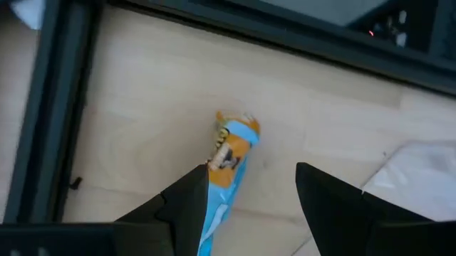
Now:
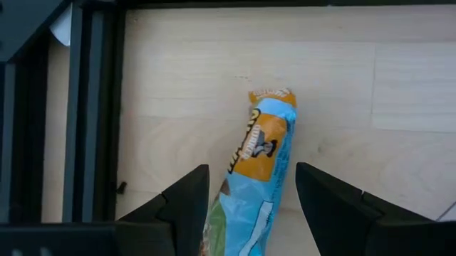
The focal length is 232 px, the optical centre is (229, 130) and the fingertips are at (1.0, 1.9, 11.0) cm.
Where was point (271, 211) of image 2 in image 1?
[226, 211]
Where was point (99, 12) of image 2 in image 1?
[79, 4]
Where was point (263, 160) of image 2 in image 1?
[228, 171]
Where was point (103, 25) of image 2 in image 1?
[83, 19]
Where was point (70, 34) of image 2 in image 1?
[42, 19]
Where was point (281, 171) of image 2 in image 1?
[238, 180]
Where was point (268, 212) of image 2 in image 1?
[223, 212]
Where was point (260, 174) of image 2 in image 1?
[223, 182]
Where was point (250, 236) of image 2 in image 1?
[207, 230]
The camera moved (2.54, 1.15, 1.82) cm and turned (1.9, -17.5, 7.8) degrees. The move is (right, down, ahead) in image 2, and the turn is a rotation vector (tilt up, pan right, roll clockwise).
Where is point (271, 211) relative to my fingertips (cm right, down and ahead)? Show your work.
Same point in image 1: (226, 211)
Lens distortion: small
With the camera's turn undone = (226, 211) rotated by (-1.9, 17.5, -7.8) degrees = (312, 219)
Shift in x = 312 - 271 = 41 px
Pixels from centre = 312 - 229 = 83 px
Depth = (focal length * move right - pixels from centre * move ahead) / shift = (232 * 2.54 - 83 * 1.82) / 41 = (589.28 - 151.06) / 41 = 438.22 / 41 = 10.7 cm
Right of the camera = (x - centre x) * depth / focal length = (271 - 229) * 10.7 / 232 = 1.9 cm
Down from the camera = (y - centre y) * depth / focal length = (211 - 130) * 10.7 / 232 = 3.7 cm
From the fingertips = (right, down, depth) - fingertips = (1.9, 3.7, 10.7) - (1.0, 1.9, 11.0) = (0.9, 1.8, -0.3) cm
Between the fingers? maybe
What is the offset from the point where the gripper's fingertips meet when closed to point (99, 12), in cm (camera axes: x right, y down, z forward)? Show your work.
Same point in image 1: (79, 4)
Lens distortion: small
With the camera's turn undone = (79, 4) rotated by (-1.9, 17.5, -7.8) degrees = (154, 44)
Shift in x = 154 - 99 = 55 px
Pixels from centre = 154 - 229 = -75 px
Depth = (focal length * move right - pixels from centre * move ahead) / shift = (232 * 2.54 - (-75) * 1.82) / 55 = (589.28 - (-136.5)) / 55 = 725.78 / 55 = 13.2 cm
Right of the camera: about -7.6 cm
Down from the camera: about -6.8 cm
From the fingertips = (right, down, depth) - fingertips = (-7.6, -6.8, 13.2) - (1.0, 1.9, 11.0) = (-8.6, -8.7, 2.2) cm
Between the fingers? no
